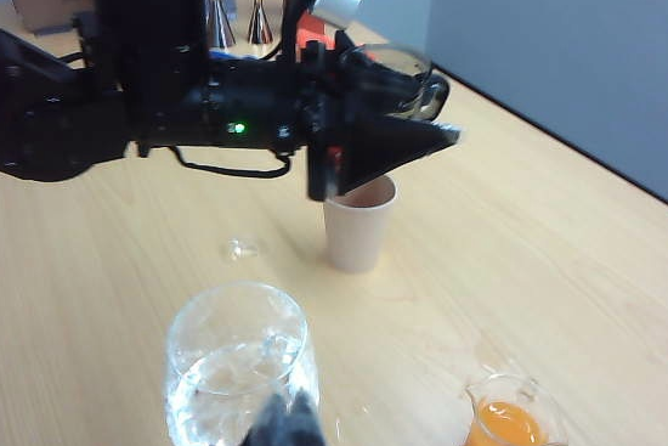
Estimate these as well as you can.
range to the smoky measuring cup from gripper tips ... 12 in
